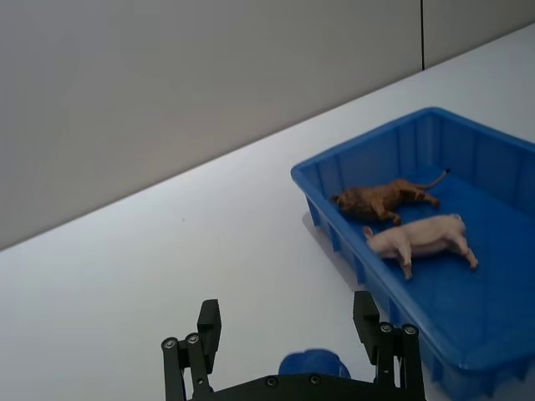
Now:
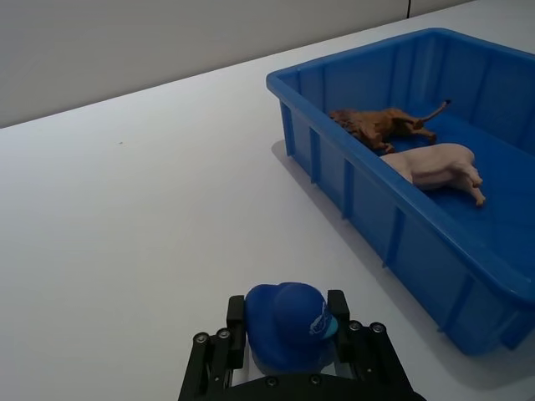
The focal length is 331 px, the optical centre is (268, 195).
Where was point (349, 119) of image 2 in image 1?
[361, 196]
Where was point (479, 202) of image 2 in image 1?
[472, 266]
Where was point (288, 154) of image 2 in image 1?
[315, 224]
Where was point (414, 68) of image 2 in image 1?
[417, 141]
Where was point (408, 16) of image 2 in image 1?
[423, 67]
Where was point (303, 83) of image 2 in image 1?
[321, 170]
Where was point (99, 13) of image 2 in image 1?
[160, 115]
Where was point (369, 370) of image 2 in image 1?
on the gripper
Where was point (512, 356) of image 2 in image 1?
out of view
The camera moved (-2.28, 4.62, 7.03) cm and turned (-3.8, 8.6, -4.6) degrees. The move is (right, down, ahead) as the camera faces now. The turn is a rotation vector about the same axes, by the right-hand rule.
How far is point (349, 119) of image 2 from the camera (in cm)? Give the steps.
Match in image 1: (361, 196)
Lens distortion: small
Corrected for the turn = (361, 196) rotated by (3.8, -8.6, 4.6) degrees = (310, 180)
Shift in y = 180 - 119 = 61 px
Pixels from centre = 180 - 195 = -15 px
Depth = (focal length · move down - pixels from centre · move ahead) / shift = (331 · 4.62 - (-15) · 7.03) / 61 = (1529.22 - (-105.45)) / 61 = 1634.67 / 61 = 26.8 cm
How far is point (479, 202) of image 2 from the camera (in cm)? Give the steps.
Match in image 1: (472, 266)
Lens distortion: small
Corrected for the turn = (472, 266) rotated by (3.8, -8.6, 4.6) degrees = (402, 252)
Shift in x = 402 - 479 = -77 px
Pixels from centre = 402 - 268 = 134 px
Depth = (focal length · move right - pixels from centre · move ahead) / shift = (331 · (-2.28) - 134 · 7.03) / (-77) = (-754.68 - 942.02) / (-77) = -1696.7 / (-77) = 22.0 cm
